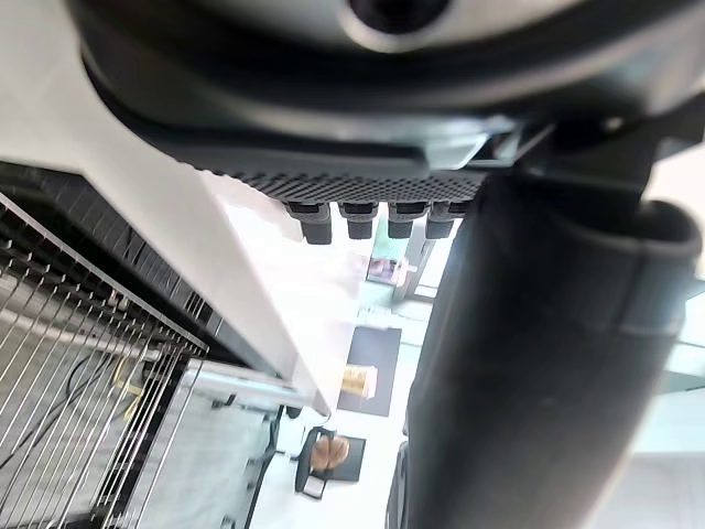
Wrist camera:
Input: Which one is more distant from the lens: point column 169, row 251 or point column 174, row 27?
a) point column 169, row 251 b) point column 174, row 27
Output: a
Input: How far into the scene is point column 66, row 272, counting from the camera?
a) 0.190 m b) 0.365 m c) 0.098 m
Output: b
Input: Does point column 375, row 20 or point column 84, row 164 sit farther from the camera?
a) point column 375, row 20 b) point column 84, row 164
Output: b
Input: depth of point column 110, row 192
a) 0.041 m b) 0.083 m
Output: b
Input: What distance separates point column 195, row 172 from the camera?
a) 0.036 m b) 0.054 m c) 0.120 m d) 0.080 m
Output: d
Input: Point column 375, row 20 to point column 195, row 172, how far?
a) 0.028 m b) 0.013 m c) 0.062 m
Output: c
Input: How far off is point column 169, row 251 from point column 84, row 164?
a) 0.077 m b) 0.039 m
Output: b
